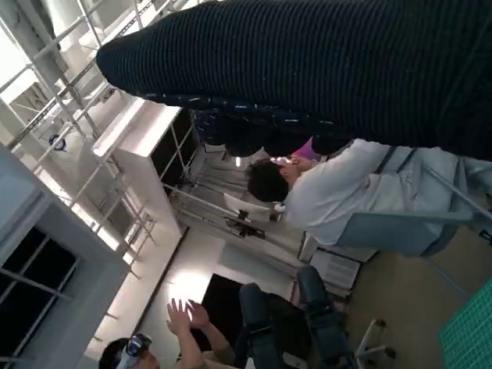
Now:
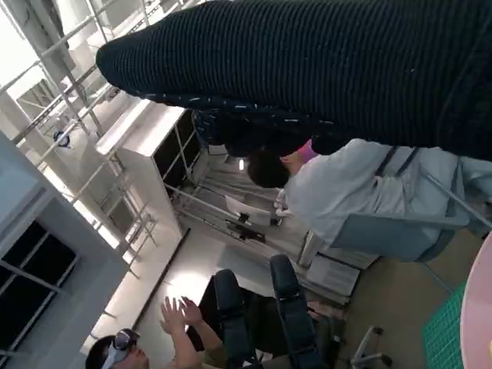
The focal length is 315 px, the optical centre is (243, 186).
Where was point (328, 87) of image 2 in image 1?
on the gripper
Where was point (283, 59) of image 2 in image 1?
moved
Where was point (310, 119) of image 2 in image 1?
on the gripper
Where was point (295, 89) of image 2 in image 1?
on the gripper
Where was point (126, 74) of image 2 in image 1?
on the gripper
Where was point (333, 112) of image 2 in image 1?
on the gripper
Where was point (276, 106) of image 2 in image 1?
on the gripper
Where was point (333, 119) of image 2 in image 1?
on the gripper
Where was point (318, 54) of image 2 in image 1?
on the gripper
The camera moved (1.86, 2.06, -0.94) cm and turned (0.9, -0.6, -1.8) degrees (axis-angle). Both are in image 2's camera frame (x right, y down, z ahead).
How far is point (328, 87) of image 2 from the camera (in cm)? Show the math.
Same point in image 1: it moves with the camera, so can't triangulate
Depth by eye ≈ 6.8 cm
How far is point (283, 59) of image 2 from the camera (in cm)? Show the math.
Same point in image 1: it moved, so can't triangulate
Depth by eye ≈ 7.0 cm
